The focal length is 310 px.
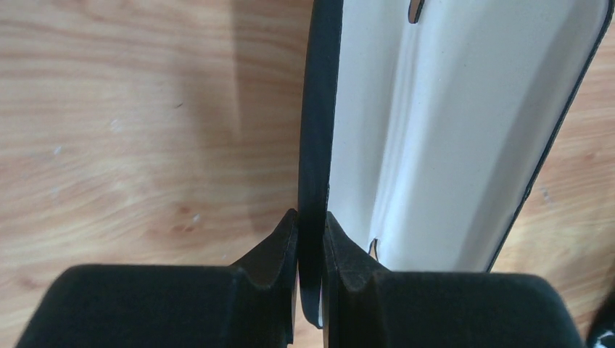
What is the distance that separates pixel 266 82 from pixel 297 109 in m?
0.02

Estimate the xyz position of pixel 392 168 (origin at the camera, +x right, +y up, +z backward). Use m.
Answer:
(0.044, 0.005, -0.174)

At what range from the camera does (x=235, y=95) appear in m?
0.14

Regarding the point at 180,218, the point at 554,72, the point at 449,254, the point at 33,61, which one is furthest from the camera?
the point at 449,254

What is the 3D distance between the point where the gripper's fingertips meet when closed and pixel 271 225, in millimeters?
32

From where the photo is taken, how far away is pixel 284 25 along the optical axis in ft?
0.44

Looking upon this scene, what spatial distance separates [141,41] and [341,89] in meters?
0.08

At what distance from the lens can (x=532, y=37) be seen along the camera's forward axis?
16.0 cm

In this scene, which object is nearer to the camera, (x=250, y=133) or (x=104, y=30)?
(x=104, y=30)

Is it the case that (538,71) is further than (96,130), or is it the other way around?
(538,71)

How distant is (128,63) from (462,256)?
22.6cm

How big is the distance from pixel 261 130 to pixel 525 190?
0.19m

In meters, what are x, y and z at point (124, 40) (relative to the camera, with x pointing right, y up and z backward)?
(-0.072, 0.053, -0.119)

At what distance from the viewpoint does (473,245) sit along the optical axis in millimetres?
219

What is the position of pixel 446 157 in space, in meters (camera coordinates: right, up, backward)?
(0.077, 0.011, -0.181)

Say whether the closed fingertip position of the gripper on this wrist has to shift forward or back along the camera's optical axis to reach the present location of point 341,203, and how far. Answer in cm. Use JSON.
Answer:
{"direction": "forward", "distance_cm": 2.4}

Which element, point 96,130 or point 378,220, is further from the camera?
point 378,220

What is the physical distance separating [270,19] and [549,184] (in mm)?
223

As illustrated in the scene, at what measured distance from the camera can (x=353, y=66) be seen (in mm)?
140

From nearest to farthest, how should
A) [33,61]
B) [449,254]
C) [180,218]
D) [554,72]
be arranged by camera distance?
1. [33,61]
2. [180,218]
3. [554,72]
4. [449,254]

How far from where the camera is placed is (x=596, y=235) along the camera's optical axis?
27.0 cm

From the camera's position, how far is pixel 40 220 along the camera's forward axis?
136mm

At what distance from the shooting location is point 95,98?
12.4 cm

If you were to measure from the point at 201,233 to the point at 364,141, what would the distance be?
9.6 cm

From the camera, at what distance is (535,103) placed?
7.18 inches

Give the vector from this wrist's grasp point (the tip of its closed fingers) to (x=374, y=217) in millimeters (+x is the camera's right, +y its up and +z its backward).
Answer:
(37, -5, -35)

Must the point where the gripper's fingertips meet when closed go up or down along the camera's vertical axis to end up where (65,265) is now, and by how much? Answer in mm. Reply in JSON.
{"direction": "down", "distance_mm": 24}
